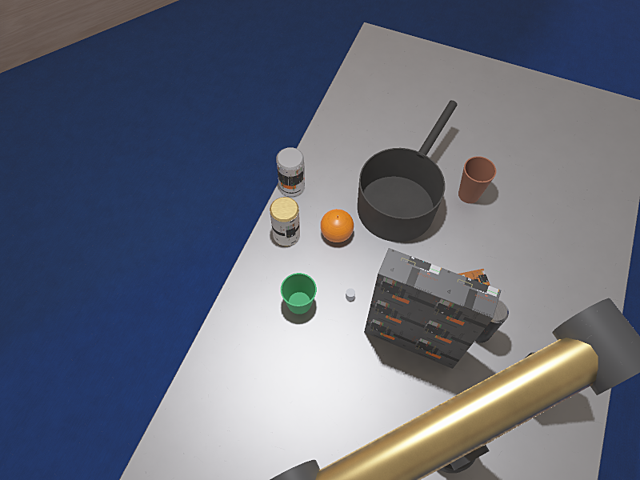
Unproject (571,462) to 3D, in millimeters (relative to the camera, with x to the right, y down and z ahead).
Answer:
(503, 444, 1104)

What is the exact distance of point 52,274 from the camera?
2302 mm

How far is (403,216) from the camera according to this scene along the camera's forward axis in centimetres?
137.1

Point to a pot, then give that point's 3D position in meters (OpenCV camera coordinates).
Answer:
[402, 189], at (0.211, -0.130, 1.410)

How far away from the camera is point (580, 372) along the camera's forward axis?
59.4 cm

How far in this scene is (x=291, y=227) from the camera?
125.9 cm

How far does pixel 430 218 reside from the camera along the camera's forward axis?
1297mm

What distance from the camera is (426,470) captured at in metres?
0.584

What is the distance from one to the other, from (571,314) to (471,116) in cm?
60.3

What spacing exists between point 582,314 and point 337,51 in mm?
2577

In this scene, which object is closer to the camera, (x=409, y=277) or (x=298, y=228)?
(x=409, y=277)

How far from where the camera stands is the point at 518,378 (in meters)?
0.599

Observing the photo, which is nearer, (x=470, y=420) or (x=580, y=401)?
(x=470, y=420)

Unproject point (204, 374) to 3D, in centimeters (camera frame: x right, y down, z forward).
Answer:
(-24.7, 28.7, 118.2)

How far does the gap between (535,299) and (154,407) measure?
143.7 centimetres

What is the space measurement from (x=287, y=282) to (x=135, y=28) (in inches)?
93.45

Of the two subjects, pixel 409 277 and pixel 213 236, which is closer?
pixel 409 277

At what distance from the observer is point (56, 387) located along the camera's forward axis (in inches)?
81.77
